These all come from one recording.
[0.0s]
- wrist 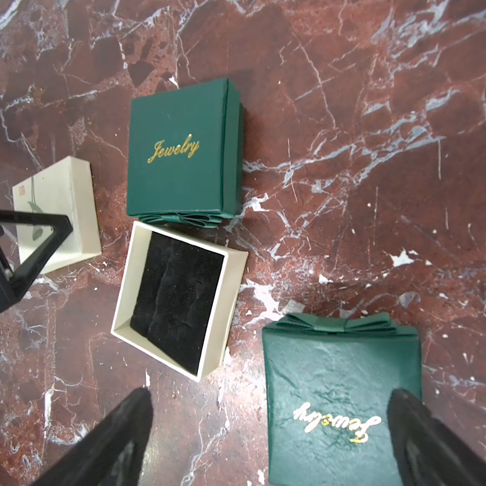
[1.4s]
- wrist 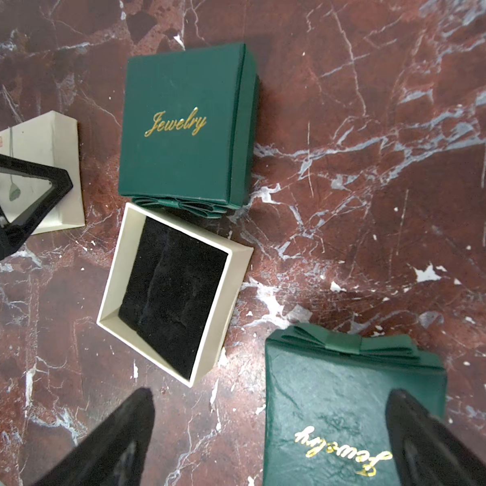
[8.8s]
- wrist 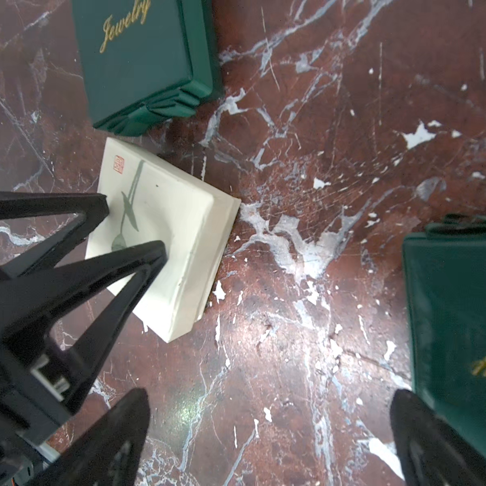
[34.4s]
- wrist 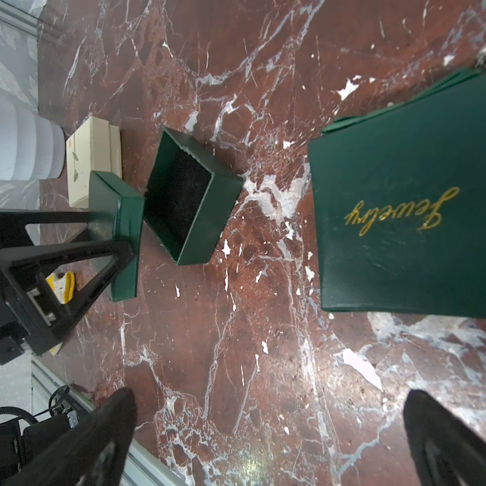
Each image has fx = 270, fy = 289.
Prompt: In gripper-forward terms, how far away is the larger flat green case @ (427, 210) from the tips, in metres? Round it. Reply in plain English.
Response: Counting only the direction the gripper points, the larger flat green case @ (427, 210) is ahead of the jaw tips by 0.04 m.

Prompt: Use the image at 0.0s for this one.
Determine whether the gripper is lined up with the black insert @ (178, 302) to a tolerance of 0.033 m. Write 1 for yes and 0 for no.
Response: 0

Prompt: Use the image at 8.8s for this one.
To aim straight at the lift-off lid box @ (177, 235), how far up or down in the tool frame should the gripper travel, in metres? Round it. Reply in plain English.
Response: Viewed through the wrist-mounted camera, the lift-off lid box @ (177, 235) is displaced vertically from the gripper's boresight by 0.02 m up.

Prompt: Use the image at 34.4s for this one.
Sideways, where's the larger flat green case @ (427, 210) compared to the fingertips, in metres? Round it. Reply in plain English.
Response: The arm's lateral step to align the jaws with the larger flat green case @ (427, 210) is 0.06 m right.

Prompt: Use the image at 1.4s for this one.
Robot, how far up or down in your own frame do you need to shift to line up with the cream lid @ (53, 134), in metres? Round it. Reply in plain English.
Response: For the arm to point straight at the cream lid @ (53, 134), its up/down shift in the gripper's own frame is 0.06 m up.

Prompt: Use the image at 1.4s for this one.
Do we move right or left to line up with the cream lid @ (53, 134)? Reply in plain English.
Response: To bring the tool in line with the cream lid @ (53, 134), nudge it left.

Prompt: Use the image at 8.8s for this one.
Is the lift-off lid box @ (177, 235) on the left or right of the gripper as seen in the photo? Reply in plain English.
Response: For alignment with the lift-off lid box @ (177, 235), the direction of travel is left.

